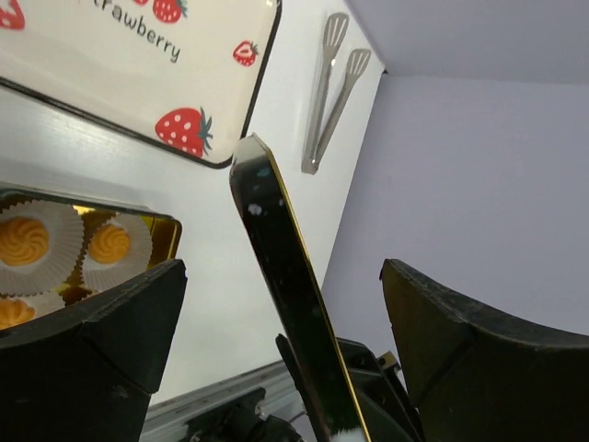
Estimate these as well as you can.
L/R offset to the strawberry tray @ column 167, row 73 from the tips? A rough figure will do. left 13 centimeters
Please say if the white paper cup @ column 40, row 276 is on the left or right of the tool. left
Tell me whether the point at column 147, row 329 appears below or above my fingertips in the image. below
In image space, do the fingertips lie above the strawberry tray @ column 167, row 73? no
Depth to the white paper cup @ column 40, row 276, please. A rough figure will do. 32 centimeters
